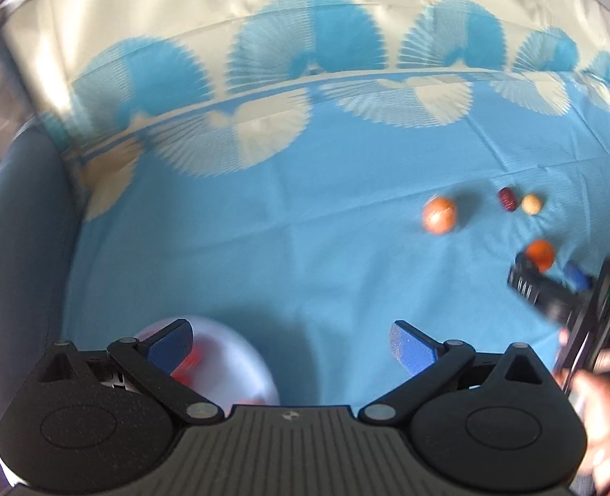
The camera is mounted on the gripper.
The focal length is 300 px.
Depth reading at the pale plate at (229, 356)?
~27.0 cm

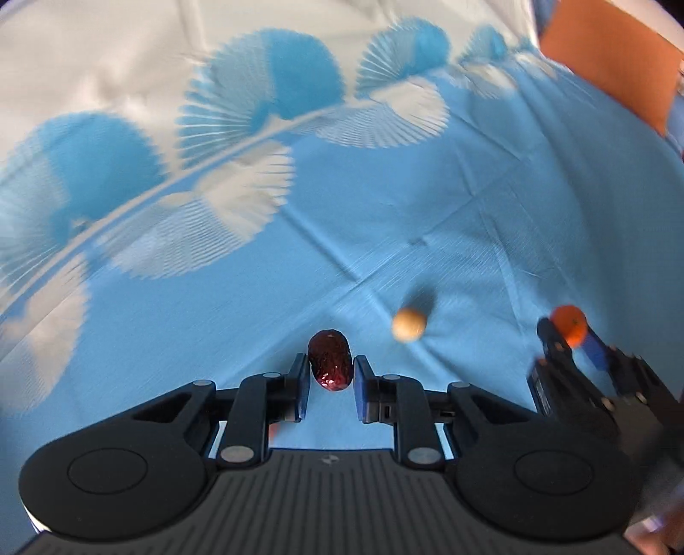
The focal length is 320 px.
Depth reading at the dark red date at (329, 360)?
~13.8 cm

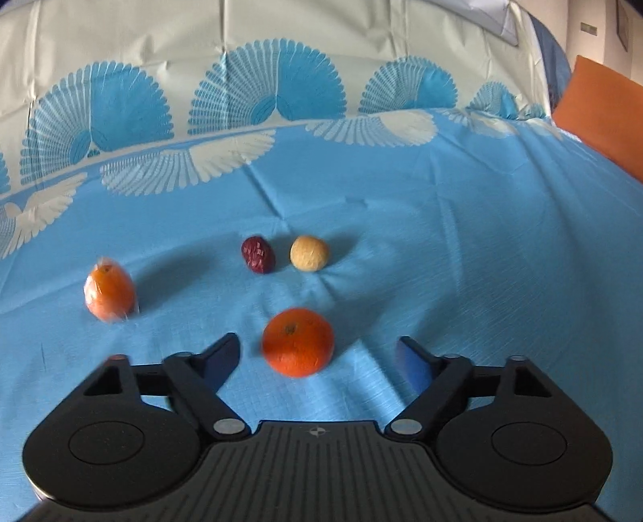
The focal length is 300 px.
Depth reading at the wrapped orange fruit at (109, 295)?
~15.6 cm

